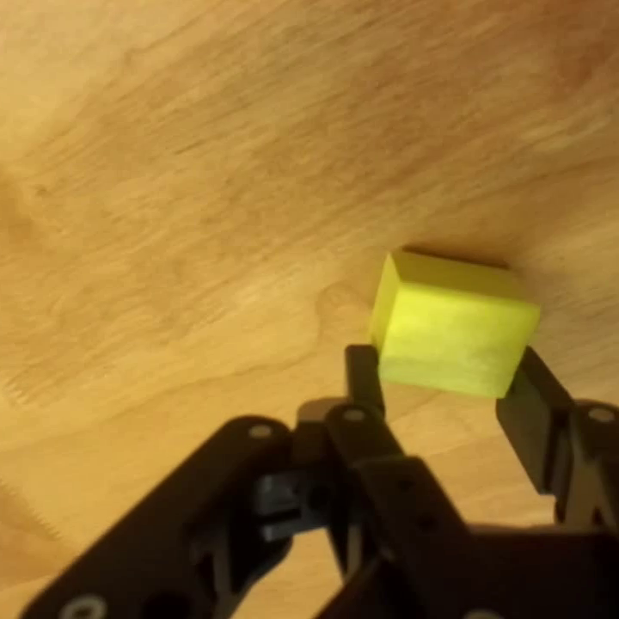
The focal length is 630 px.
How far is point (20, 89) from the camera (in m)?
0.177
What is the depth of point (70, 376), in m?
0.232
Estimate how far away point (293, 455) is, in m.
0.121
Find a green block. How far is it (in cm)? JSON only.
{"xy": [455, 315], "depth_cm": 15.0}
